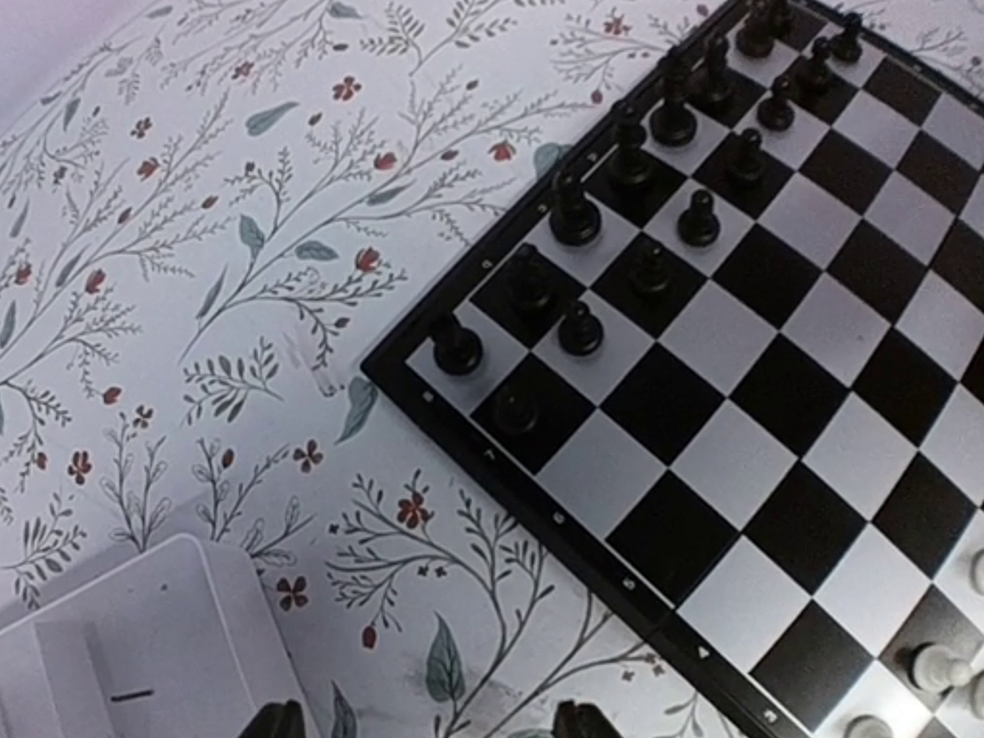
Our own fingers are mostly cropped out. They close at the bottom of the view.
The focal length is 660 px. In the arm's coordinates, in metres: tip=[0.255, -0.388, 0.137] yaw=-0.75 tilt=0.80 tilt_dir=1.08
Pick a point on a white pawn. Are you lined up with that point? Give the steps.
White pawn: pixel (940, 671)
Spot straight below the gripper: (526, 668)
Error right in the image ≈ 0.139 m
Error up in the image ≈ -0.013 m
Image right, in the arm's axes = (cos(yaw), sin(yaw)) = (cos(-0.75), sin(-0.75)) = (0.732, -0.682)
Image up, in the arm's axes = (-sin(yaw), cos(yaw)) = (0.682, 0.732)
Move = error right · image right + error up · image up = 0.139 · (0.732, -0.682) + (-0.013) · (0.682, 0.732) = (0.093, -0.104) m
Goal = tip + move = (0.255, -0.388) + (0.093, -0.104) = (0.348, -0.492) m
Length of the move = √(0.093² + (-0.104)²) = 0.140 m
Lined up (within 0.02 m)? 0.140 ≥ 0.02, so no
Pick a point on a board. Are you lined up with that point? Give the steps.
Board: pixel (786, 453)
Spot straight below the gripper: (526, 668)
Error right in the image ≈ 0.091 m
Error up in the image ≈ 0.065 m
Image right, in the arm's axes = (cos(yaw), sin(yaw)) = (cos(-0.75), sin(-0.75)) = (0.732, -0.682)
Image up, in the arm's axes = (-sin(yaw), cos(yaw)) = (0.682, 0.732)
Move = error right · image right + error up · image up = 0.091 · (0.732, -0.682) + 0.065 · (0.682, 0.732) = (0.111, -0.014) m
Goal = tip + move = (0.255, -0.388) + (0.111, -0.014) = (0.366, -0.402) m
Length of the move = √(0.111² + (-0.014)²) = 0.112 m
Lined up (within 0.02 m)? 0.112 ≥ 0.02, so no
